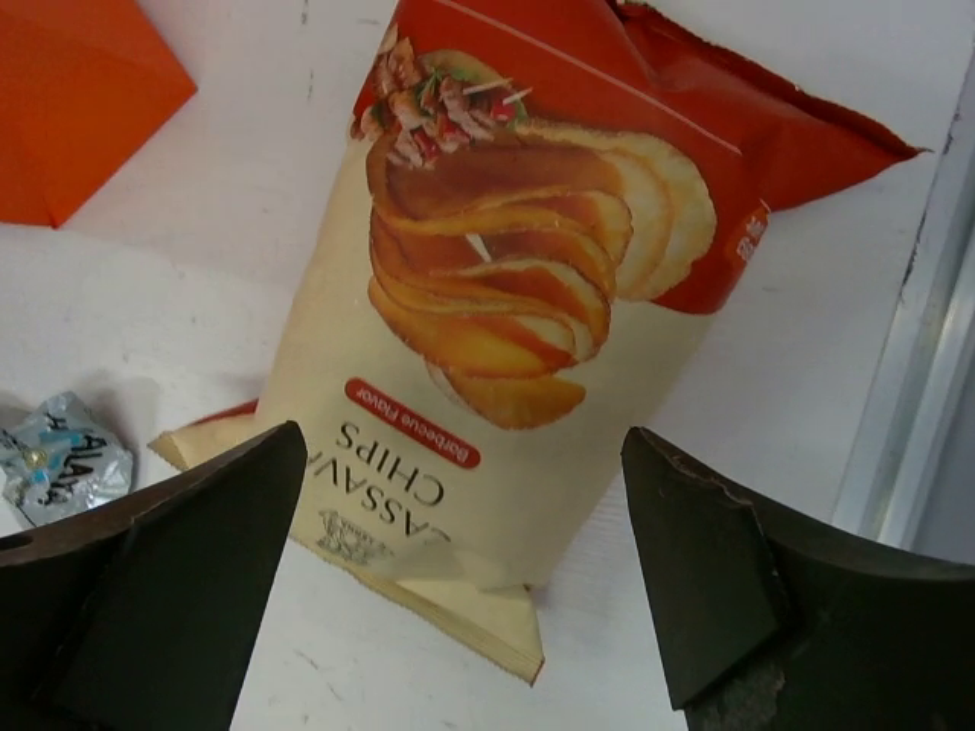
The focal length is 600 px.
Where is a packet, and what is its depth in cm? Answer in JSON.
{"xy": [564, 175], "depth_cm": 17.3}
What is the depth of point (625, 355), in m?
0.18
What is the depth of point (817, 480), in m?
0.26
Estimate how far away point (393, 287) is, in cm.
19.0
